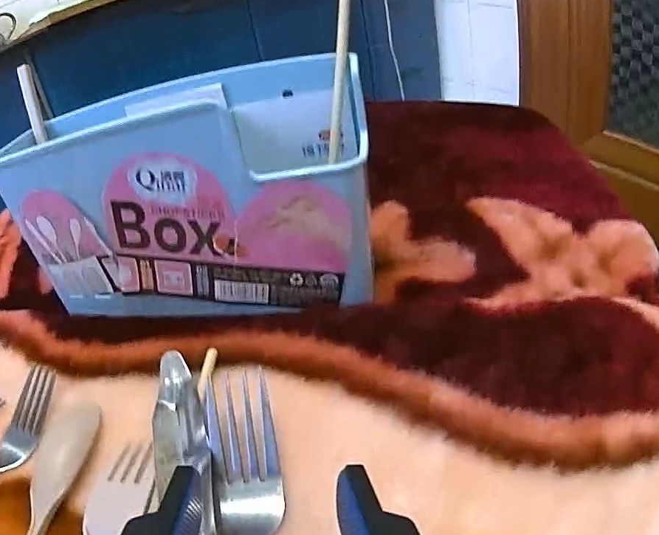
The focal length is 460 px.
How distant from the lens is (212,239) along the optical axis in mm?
197

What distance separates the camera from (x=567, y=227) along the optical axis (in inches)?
9.92

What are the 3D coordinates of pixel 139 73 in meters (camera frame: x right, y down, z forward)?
(-0.333, -0.382, 0.744)

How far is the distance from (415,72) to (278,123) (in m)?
1.321

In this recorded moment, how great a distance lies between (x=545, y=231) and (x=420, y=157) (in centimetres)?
12.5

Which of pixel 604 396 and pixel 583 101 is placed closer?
pixel 604 396

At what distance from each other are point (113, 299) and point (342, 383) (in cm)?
13.6

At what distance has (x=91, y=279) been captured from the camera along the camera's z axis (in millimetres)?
220

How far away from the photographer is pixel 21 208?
0.197m

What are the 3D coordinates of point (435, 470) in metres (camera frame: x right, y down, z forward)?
(0.038, 0.068, 0.143)

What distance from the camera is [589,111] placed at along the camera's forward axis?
1133 mm

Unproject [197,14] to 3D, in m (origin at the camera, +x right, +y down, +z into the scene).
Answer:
(-0.236, -0.522, 0.780)

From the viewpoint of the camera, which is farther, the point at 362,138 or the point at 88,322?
the point at 88,322

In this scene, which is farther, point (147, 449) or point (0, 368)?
point (0, 368)

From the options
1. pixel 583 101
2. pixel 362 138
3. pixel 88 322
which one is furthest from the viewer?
pixel 583 101

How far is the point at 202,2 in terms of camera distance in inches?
30.64

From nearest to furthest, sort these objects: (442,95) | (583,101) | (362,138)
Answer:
(362,138), (583,101), (442,95)

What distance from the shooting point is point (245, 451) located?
15.1 cm

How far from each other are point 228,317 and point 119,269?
0.202 feet

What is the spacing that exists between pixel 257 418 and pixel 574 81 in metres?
1.361

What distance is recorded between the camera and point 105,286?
22.2 cm

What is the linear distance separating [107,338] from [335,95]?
0.167m

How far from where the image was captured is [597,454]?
0.455 feet
